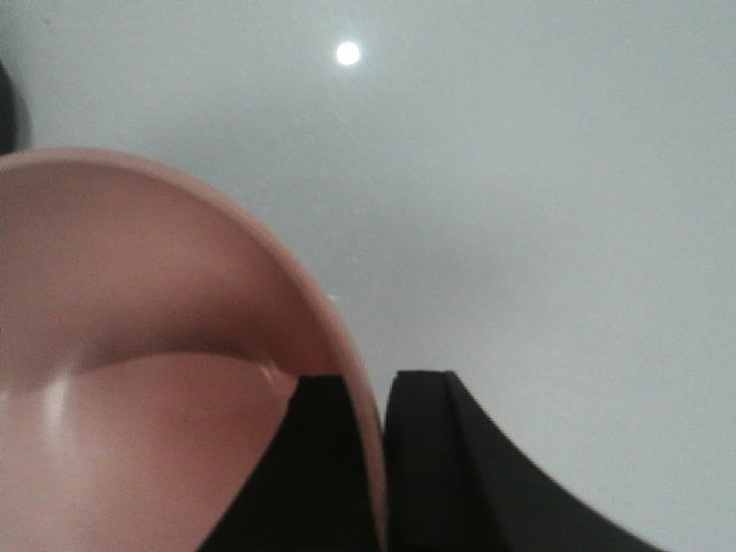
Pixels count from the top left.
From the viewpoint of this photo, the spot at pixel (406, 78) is 284 millimeters away.
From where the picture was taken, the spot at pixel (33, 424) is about 151 millimeters away.
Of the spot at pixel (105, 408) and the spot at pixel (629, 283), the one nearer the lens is the spot at pixel (105, 408).
